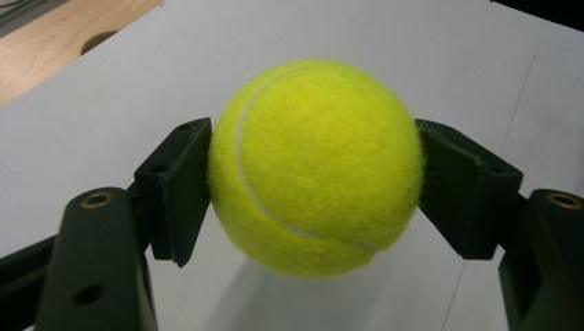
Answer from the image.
range delta the point at (x=134, y=126) minus the point at (x=331, y=68) (mm): 105
camera range to the point at (x=343, y=73) (mm): 93
the point at (x=201, y=29) depth from viewpoint (mm): 251
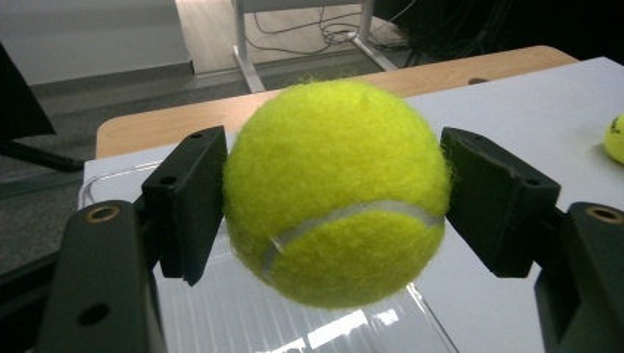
range delta the point at (x=230, y=321) minus the point at (x=381, y=249) (mm): 132
camera range to the point at (x=586, y=216) (mm): 69
the point at (x=264, y=46) depth from viewpoint (mm): 1977
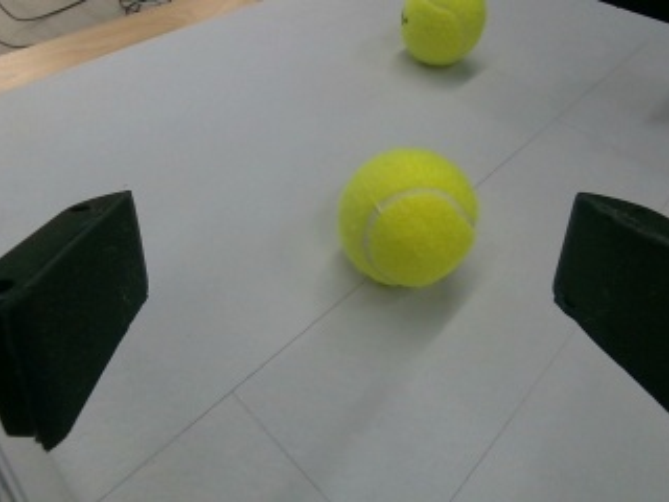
range delta the point at (x=364, y=59) minus the point at (x=569, y=333) (mm): 160
camera range to the point at (x=26, y=461) (mm): 169
the point at (x=126, y=471) depth from viewpoint (mm): 170
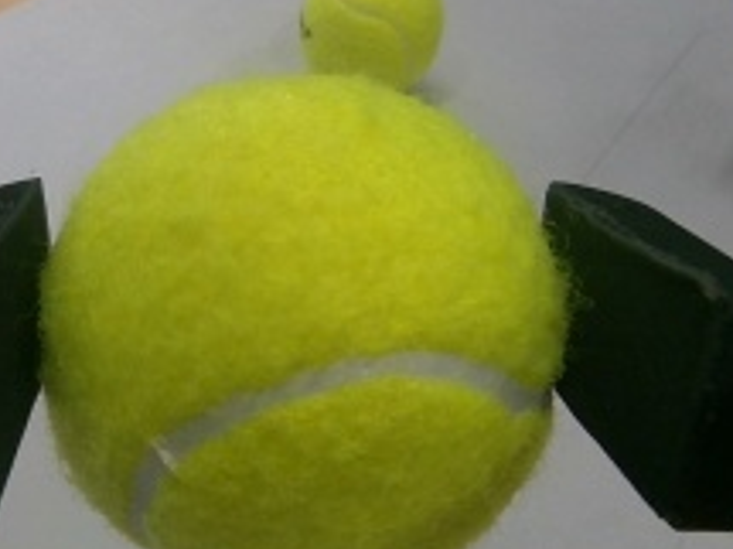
camera range to the point at (x=386, y=66) (mm): 336
the point at (x=407, y=199) depth from viewpoint (mm): 86
